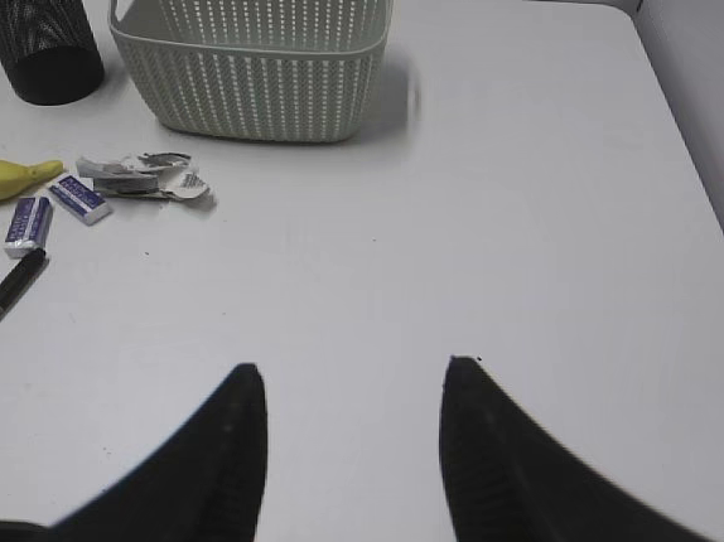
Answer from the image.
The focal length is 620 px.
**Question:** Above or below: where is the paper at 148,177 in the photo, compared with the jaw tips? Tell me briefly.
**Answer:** In the photo, the paper at 148,177 is above the jaw tips.

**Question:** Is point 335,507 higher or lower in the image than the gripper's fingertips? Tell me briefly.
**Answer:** Point 335,507 is lower in the image.

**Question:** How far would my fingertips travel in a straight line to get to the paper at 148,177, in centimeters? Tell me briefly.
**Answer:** My estimate: 37.6 centimetres.

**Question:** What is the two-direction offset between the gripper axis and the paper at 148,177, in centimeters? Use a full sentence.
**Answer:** The gripper should go 14.4 centimetres to the left and 4.5 centimetres down.

